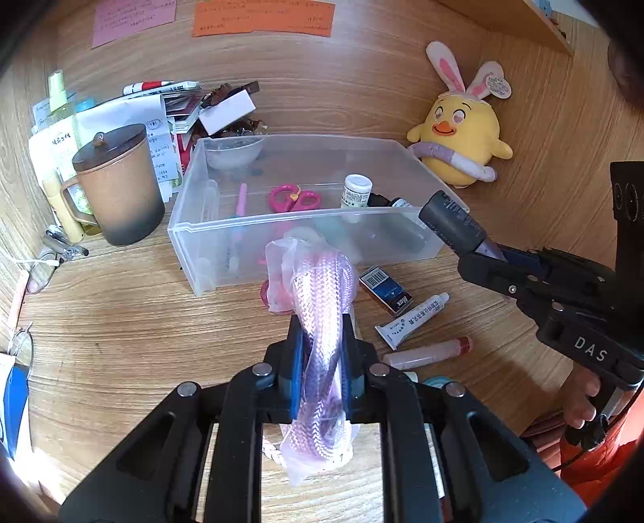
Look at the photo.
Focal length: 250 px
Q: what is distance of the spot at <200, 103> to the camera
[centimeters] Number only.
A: 26.2
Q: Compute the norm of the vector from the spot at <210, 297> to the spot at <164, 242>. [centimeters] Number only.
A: 9.5
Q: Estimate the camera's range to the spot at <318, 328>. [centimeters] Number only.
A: 9.6
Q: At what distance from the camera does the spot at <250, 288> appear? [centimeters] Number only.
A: 20.6
